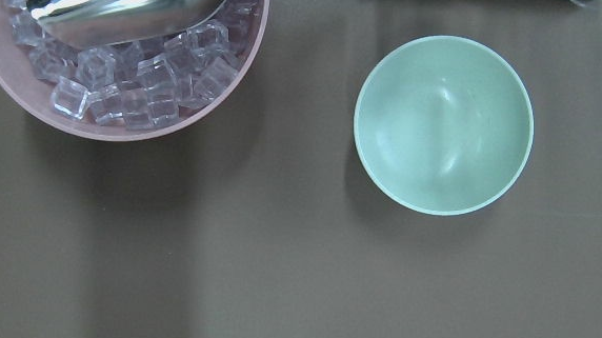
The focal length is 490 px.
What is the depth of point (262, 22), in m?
0.327
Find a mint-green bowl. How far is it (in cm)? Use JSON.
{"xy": [444, 120], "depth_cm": 41.8}
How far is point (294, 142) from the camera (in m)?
0.421
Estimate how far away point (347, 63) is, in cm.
42.4
